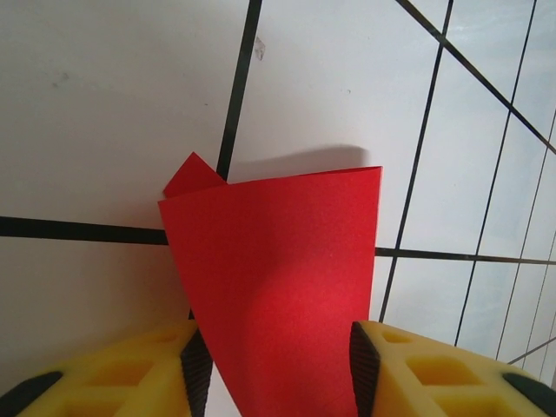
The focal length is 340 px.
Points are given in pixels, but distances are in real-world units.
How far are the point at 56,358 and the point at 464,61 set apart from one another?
20.5 centimetres

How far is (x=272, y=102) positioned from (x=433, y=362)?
79mm

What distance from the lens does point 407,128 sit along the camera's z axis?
0.15 metres

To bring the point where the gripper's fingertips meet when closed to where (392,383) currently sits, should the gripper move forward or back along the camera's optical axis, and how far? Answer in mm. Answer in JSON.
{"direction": "back", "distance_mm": 31}

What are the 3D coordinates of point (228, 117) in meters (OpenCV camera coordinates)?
(-0.013, -0.025, 0.094)

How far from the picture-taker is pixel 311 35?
0.353 ft

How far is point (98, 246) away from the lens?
0.260ft

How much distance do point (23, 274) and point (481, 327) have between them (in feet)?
0.95

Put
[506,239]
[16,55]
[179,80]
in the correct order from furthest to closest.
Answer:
[506,239]
[179,80]
[16,55]

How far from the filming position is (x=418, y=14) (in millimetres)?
141

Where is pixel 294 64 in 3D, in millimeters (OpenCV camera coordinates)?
(6, -45, 106)

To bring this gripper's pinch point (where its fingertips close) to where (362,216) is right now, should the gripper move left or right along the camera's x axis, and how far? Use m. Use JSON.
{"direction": "right", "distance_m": 0.027}

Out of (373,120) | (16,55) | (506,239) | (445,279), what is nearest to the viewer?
(16,55)

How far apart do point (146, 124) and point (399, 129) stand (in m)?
0.11

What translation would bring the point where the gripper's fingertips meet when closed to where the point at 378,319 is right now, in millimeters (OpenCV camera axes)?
(47, 17, 68)

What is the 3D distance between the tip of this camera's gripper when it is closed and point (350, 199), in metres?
0.05

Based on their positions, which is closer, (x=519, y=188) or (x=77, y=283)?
(x=77, y=283)

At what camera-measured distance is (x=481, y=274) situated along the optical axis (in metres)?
0.24

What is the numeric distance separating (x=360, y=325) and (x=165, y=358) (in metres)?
0.05

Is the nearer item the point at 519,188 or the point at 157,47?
the point at 157,47

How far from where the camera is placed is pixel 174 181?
88mm

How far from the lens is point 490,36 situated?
0.18 m

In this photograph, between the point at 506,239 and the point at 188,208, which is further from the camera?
the point at 506,239

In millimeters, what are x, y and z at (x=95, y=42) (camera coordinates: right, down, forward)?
(-38, -36, 72)

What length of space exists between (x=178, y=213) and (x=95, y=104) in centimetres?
2.9

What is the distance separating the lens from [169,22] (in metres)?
0.08

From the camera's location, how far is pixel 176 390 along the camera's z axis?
2.60 inches
